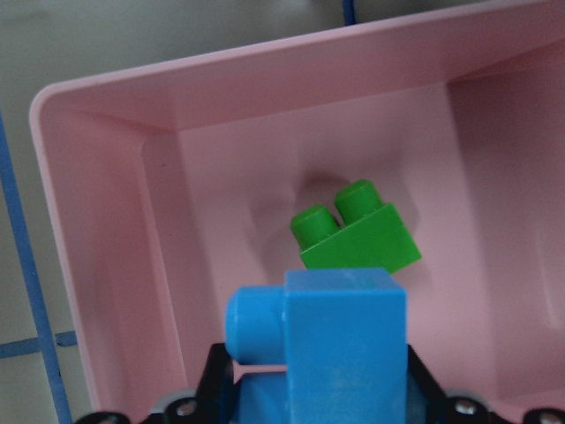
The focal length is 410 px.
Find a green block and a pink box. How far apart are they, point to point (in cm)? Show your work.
Green block: at (373, 238), depth ≈ 24.2 cm
Pink box: at (181, 163), depth ≈ 27.5 cm
Gap across the image ≈ 13.2 cm
Depth gap = 27.5 − 24.2 = 3.3 cm
Straight-line distance = √(gap across the image² + depth gap²) = √(13.2² + 3.3²) = 13.6 cm
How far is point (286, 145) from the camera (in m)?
0.274
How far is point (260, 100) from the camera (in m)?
0.235
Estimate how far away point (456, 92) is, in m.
0.270
